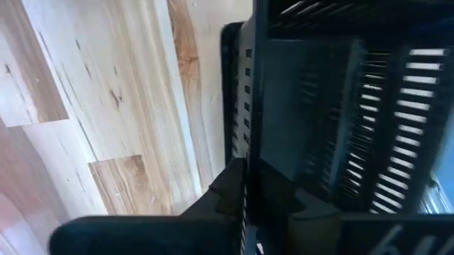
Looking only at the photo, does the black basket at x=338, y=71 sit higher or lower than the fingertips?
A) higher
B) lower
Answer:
A
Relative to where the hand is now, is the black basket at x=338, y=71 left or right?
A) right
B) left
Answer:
A
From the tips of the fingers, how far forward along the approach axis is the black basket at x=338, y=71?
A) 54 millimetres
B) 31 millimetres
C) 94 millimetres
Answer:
C
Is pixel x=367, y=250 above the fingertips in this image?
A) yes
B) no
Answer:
B
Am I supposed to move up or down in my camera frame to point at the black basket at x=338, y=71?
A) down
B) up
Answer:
B
